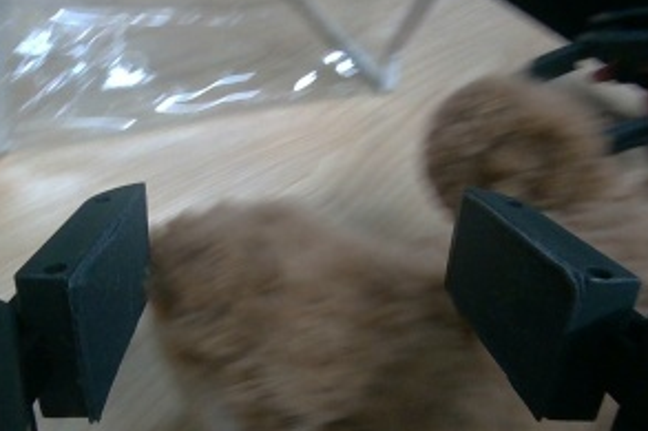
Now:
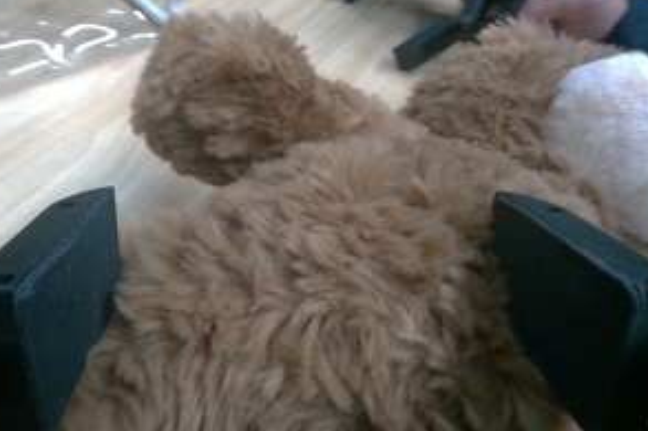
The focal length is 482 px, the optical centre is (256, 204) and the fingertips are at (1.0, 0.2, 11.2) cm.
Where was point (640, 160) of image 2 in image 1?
out of view
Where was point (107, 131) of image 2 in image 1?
[327, 159]
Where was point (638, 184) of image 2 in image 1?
out of view
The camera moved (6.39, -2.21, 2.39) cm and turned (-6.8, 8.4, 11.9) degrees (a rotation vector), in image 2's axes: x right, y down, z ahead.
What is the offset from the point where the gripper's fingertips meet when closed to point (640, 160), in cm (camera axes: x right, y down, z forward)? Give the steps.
In image 1: out of view, so can't triangulate
Depth by eye ~ 10.4 cm
Right of the camera = (x - centre x) * depth / focal length = (640 - 256) * 10.4 / 482 = 8.3 cm
Down from the camera = (y - centre y) * depth / focal length = (160 - 204) * 10.4 / 482 = -0.9 cm
From the fingertips = (right, down, depth) - fingertips = (8.3, -0.9, 10.4) - (1.0, 0.2, 11.2) = (7.3, -1.1, -0.8) cm
Between the fingers? no
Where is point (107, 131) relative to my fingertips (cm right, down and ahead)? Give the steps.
In image 1: (327, 159)
Lens distortion: small
With the camera's turn undone = (327, 159) rotated by (6.8, -8.4, -11.9) degrees = (240, 95)
Disparity in x = 240 - 107 = 133 px
Pixels from centre = 240 - 256 = -16 px
Depth = (focal length * move right - pixels from centre * move ahead) / disparity = (482 * 6.39 - (-16) * 2.39) / 133 = (3079.98 - (-38.24)) / 133 = 3118.22 / 133 = 23.4 cm
Right of the camera = (x - centre x) * depth / focal length = (107 - 256) * 23.4 / 482 = -7.2 cm
Down from the camera = (y - centre y) * depth / focal length = (131 - 204) * 23.4 / 482 = -3.5 cm
From the fingertips = (right, down, depth) - fingertips = (-7.2, -3.5, 23.4) - (1.0, 0.2, 11.2) = (-8.2, -3.7, 12.2) cm
Between the fingers? no
